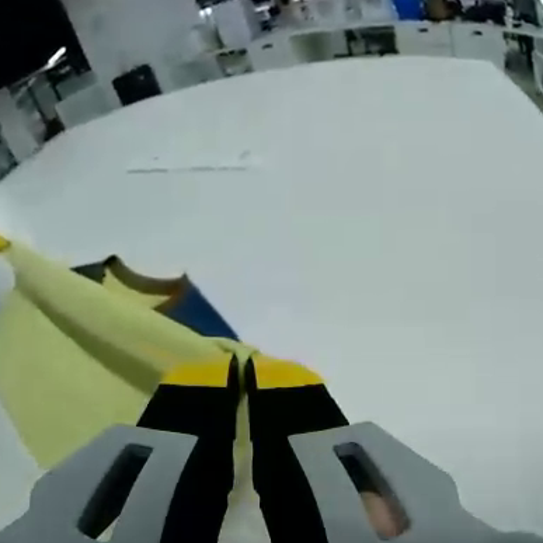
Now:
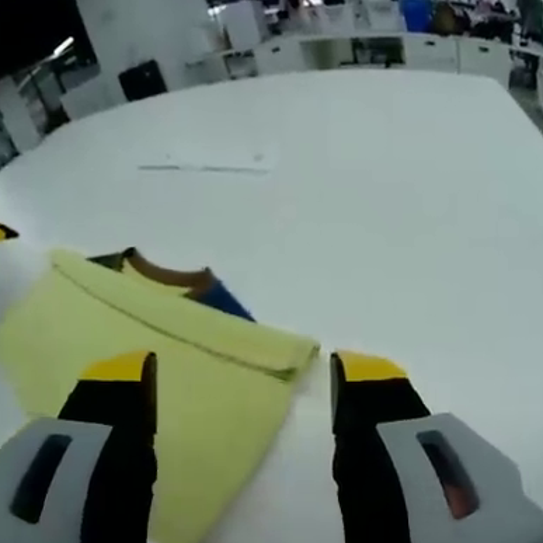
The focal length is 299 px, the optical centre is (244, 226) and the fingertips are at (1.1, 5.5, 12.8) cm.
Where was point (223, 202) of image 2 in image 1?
[207, 203]
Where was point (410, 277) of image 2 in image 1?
[402, 275]
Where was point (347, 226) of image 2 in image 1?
[334, 222]
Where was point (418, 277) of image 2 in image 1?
[411, 275]
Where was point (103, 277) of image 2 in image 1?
[81, 288]
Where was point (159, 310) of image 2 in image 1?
[121, 324]
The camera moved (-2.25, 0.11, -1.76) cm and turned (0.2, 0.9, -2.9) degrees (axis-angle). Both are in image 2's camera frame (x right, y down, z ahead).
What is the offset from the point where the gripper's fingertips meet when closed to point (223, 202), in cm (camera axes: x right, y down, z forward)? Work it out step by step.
Same point in image 1: (207, 203)
Lens distortion: small
Without the rotation = (207, 203) rotated by (-0.2, -0.9, 2.9) degrees = (203, 202)
Disparity in x = 203 - 223 = -20 px
Pixels from centre = 203 - 244 = -41 px
Depth = (focal length × move right - pixels from centre × move ahead) / disparity = (299 × (-2.25) - (-41) × (-1.76)) / (-20) = (-672.75 - 72.16) / (-20) = -744.91 / (-20) = 37.2 cm
Right of the camera = (x - centre x) × depth / focal length = (223 - 244) × 37.2 / 299 = -2.6 cm
Down from the camera = (y - centre y) × depth / focal length = (202 - 226) × 37.2 / 299 = -3.0 cm
From the fingertips = (right, down, depth) - fingertips = (-2.6, -3.0, 37.2) - (1.1, 5.5, 12.8) = (-3.7, -8.5, 24.4) cm
Between the fingers? no
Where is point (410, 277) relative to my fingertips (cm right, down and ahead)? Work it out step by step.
Same point in image 1: (402, 275)
Lens distortion: too large to triangulate
Estimated depth ≈ 21.5 cm
Right of the camera ≈ 13.6 cm
Down from the camera ≈ 4.2 cm
From the fingertips = (right, down, depth) - fingertips = (13.6, 4.2, 21.5) - (1.1, 5.5, 12.8) = (12.5, -1.3, 8.7) cm
Between the fingers? no
